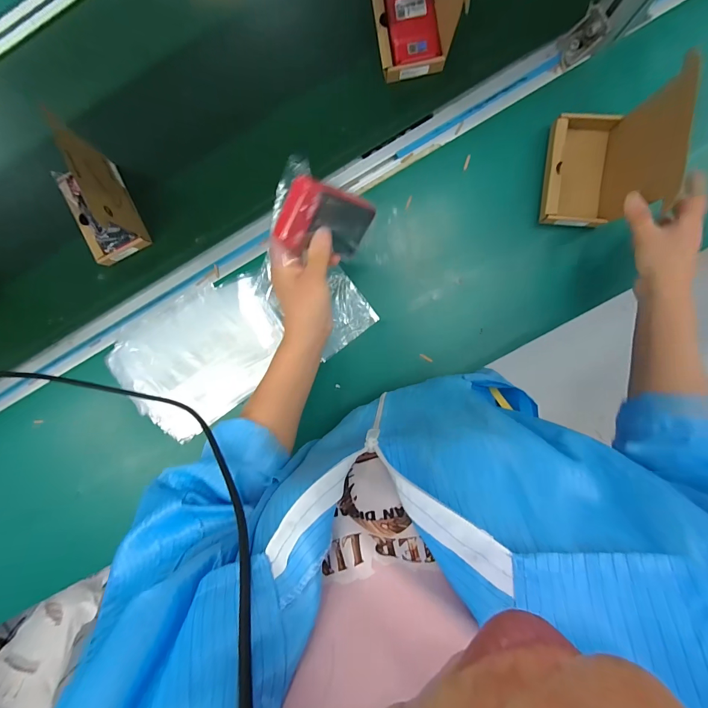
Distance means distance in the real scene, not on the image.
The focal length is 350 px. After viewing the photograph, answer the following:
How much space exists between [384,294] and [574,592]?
0.40 meters

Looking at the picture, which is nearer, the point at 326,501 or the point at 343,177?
the point at 326,501

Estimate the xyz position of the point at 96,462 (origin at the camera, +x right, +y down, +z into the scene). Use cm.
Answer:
(-61.9, 26.0, 84.5)

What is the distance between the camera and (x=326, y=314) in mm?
354

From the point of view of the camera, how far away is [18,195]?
0.53m

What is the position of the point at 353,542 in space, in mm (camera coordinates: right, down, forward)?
(0, 104, 194)

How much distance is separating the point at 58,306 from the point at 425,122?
2.060 feet

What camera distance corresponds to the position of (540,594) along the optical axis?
15.2 centimetres

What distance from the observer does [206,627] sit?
0.18 m

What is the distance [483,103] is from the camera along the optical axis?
48.6 cm

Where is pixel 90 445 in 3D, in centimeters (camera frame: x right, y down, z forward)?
(-61.1, 21.1, 81.5)

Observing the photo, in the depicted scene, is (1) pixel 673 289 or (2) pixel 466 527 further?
(1) pixel 673 289

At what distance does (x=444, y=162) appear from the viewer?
0.49 meters

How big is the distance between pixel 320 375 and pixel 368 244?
0.20m

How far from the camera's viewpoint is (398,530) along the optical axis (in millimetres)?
205

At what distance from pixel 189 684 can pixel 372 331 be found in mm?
408

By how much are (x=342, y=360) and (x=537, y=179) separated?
37.1 cm

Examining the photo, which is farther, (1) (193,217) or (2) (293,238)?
(1) (193,217)

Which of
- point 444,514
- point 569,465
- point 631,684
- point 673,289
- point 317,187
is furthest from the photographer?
point 673,289

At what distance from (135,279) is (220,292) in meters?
0.15

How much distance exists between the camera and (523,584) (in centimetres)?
15.4

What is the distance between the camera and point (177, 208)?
1.778 ft

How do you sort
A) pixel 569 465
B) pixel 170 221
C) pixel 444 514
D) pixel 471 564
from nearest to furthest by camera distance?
pixel 471 564
pixel 444 514
pixel 569 465
pixel 170 221
